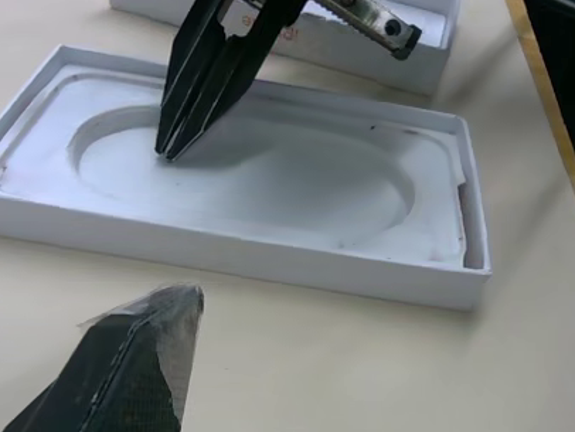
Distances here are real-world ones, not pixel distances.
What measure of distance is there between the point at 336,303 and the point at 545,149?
0.486ft

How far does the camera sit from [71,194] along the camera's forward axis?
0.191 m

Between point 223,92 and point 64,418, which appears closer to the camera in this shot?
point 64,418

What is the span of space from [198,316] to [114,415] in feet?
0.127

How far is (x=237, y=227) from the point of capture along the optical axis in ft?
0.643

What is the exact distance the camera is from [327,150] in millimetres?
232

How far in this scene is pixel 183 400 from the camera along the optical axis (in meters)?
0.090

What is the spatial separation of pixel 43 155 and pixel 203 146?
0.185 ft

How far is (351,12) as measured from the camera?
8.37 inches

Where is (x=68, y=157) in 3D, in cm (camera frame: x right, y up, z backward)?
(-7.6, 2.0, -20.3)

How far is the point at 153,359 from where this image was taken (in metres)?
0.076

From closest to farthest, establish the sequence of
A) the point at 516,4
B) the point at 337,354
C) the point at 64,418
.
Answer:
the point at 64,418 → the point at 337,354 → the point at 516,4

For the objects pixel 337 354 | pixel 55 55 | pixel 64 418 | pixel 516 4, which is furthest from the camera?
pixel 516 4

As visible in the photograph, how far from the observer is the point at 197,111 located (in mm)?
213

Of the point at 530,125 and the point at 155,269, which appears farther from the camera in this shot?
the point at 530,125

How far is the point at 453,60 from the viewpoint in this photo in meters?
0.316

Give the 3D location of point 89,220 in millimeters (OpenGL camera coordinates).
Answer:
(-60, -2, -174)

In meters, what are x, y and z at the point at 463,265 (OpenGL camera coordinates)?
(0.061, -0.017, -0.189)

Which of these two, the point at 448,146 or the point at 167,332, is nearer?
the point at 167,332

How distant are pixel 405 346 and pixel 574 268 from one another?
0.083 metres

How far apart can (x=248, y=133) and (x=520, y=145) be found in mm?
129

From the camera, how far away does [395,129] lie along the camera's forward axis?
0.784 ft
